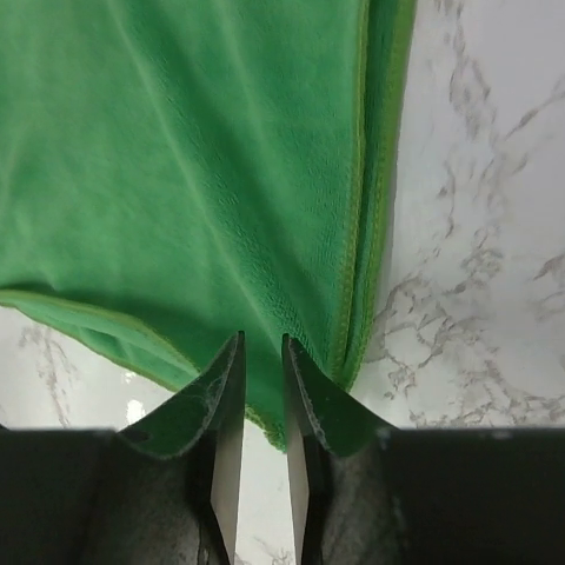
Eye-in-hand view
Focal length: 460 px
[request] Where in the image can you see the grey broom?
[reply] I can't tell, because I don't see any grey broom.
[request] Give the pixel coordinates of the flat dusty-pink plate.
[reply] I can't see the flat dusty-pink plate here.
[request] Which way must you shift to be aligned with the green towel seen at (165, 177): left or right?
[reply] Left.
